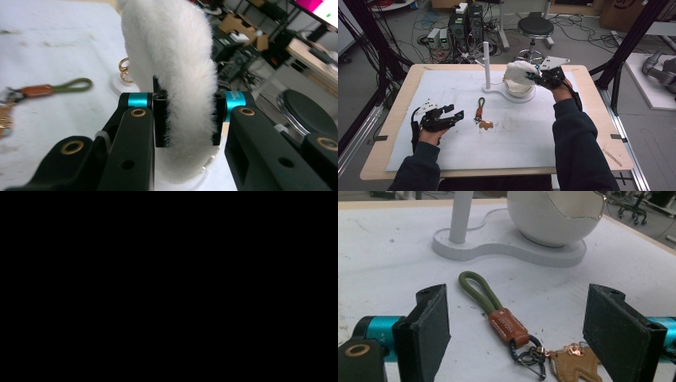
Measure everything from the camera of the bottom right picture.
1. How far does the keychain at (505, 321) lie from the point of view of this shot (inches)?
8.4
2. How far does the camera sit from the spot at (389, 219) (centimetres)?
33.4
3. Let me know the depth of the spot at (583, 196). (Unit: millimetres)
377
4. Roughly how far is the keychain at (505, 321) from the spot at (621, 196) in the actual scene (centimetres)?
438.4
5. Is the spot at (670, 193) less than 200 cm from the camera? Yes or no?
No
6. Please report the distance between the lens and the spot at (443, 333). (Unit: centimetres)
9.4
